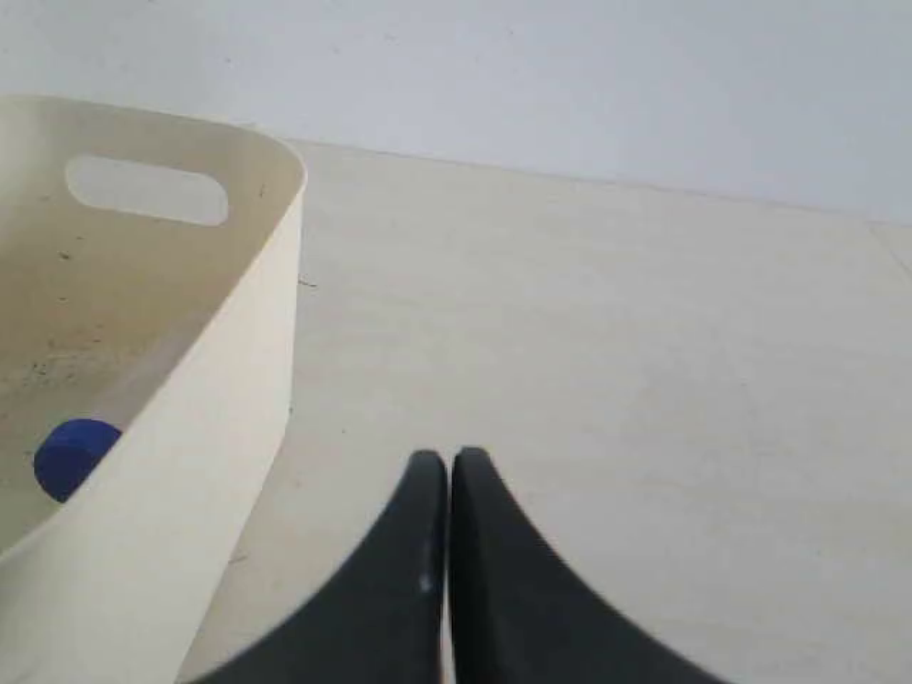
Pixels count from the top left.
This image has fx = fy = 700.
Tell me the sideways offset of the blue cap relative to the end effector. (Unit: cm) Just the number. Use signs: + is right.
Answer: -13.4
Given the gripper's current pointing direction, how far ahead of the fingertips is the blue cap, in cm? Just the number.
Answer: 12.0
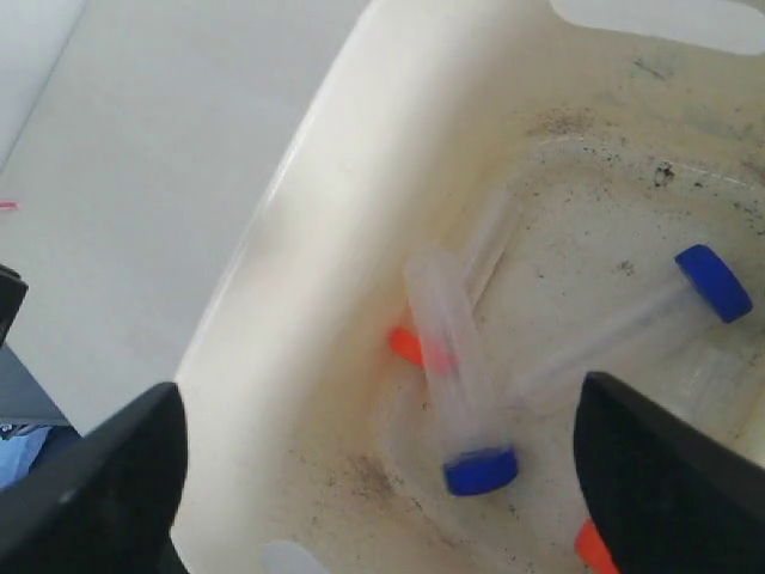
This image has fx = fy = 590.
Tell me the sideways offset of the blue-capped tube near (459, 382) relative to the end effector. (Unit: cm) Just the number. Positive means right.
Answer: 4.4
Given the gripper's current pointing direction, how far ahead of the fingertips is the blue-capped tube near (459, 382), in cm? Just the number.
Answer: 16.7
